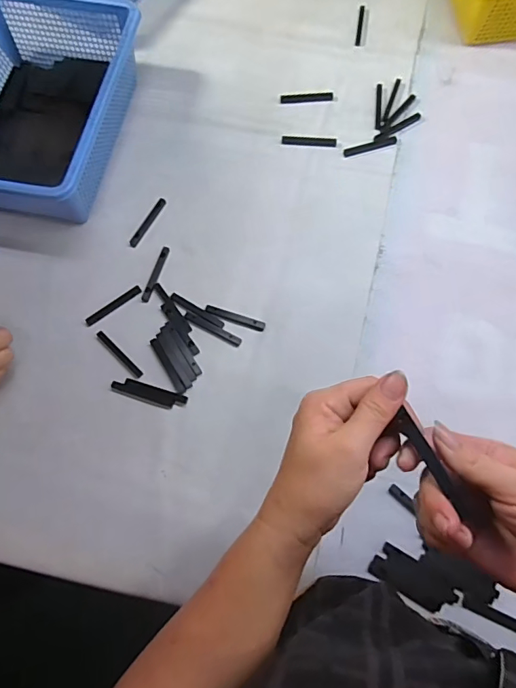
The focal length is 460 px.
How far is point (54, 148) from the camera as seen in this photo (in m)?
0.64

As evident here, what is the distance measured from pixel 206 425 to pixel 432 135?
1.650ft

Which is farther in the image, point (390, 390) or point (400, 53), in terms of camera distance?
point (400, 53)

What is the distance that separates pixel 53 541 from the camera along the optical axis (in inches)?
18.77

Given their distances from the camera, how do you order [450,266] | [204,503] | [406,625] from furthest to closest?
[450,266]
[204,503]
[406,625]

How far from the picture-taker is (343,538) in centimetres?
48.4

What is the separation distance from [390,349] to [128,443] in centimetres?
32.0

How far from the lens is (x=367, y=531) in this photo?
0.48 meters

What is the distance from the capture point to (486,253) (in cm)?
59.1

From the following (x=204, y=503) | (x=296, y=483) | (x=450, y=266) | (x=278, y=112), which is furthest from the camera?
(x=278, y=112)

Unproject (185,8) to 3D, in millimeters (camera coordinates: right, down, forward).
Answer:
(-118, -542, 742)

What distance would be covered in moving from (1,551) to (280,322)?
1.262 feet

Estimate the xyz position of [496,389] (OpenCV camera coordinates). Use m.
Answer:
(0.276, 0.052, 0.532)

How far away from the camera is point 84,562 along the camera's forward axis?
47.0 centimetres

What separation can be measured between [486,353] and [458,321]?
0.158 feet

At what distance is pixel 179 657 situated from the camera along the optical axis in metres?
0.28

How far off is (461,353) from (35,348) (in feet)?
1.67

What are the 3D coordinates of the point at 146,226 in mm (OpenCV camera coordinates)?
(-147, -155, 605)

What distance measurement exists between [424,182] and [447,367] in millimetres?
259

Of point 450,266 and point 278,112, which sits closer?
point 450,266

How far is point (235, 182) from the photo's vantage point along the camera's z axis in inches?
24.49

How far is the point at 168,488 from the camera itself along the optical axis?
501 millimetres

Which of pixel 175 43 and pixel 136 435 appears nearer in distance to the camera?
pixel 136 435
